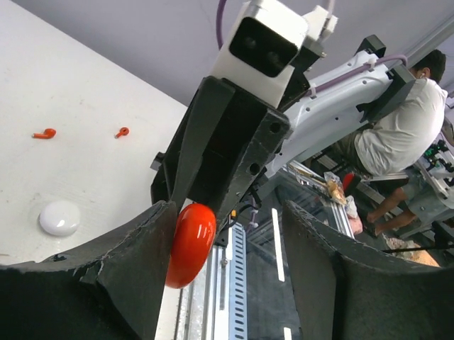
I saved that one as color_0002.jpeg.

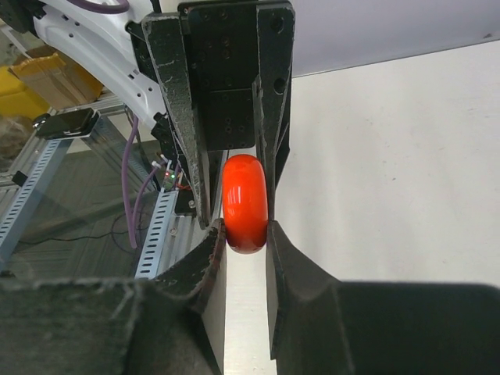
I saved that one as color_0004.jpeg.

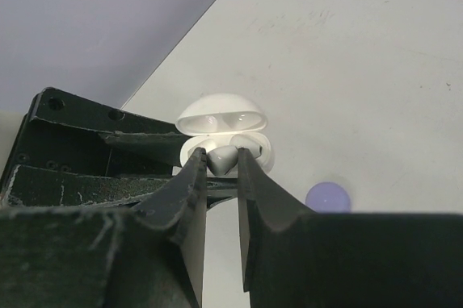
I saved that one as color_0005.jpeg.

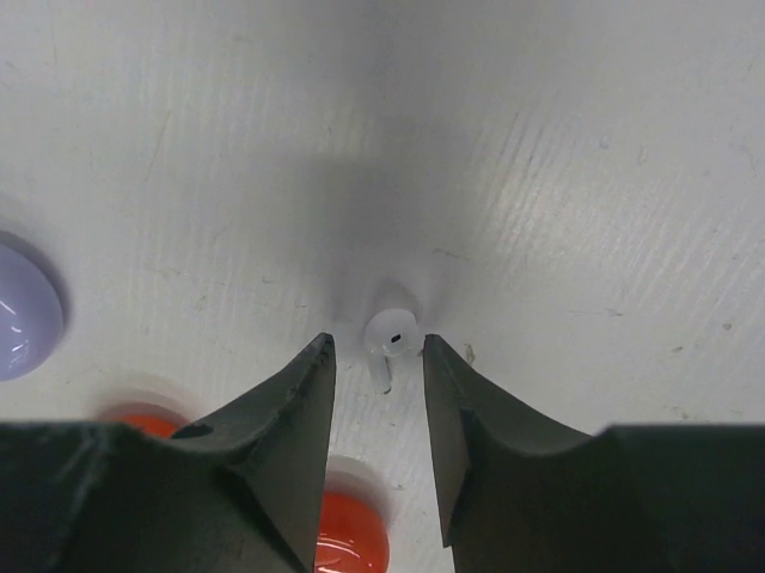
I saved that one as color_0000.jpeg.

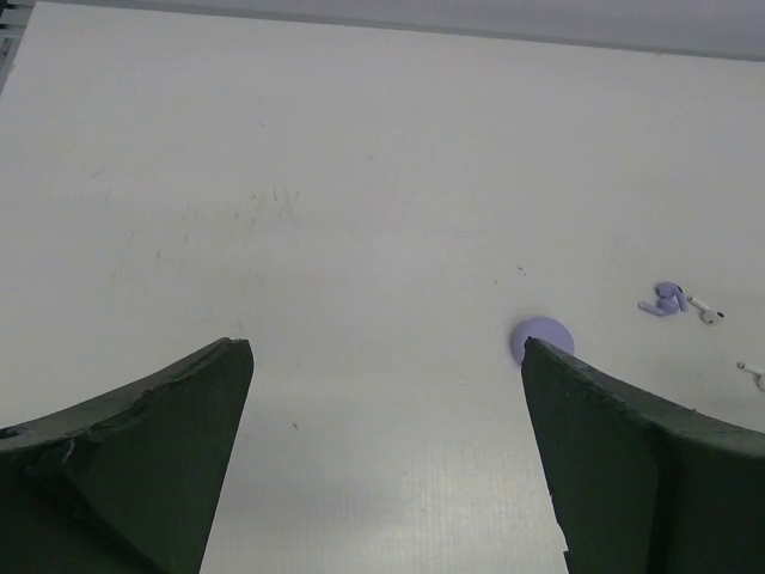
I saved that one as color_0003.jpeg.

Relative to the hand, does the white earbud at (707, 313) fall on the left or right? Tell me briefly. Easy: right.
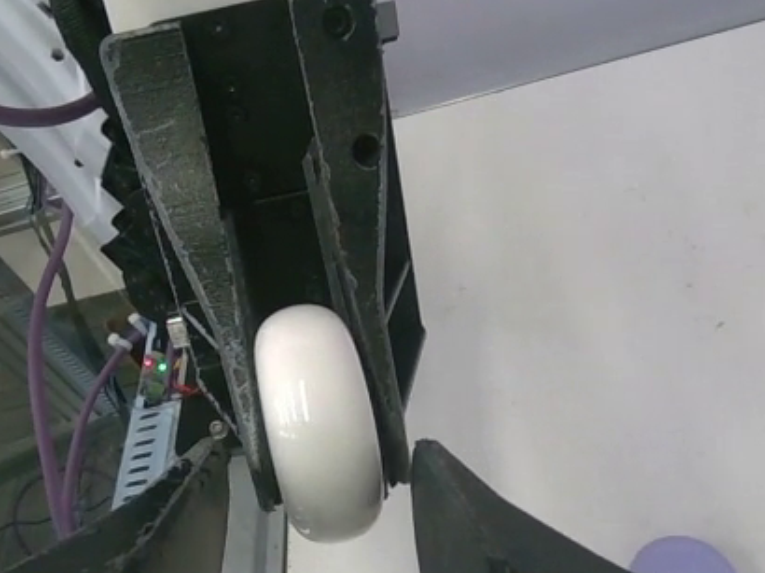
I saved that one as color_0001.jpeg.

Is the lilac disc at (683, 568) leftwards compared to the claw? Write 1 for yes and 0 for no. 0
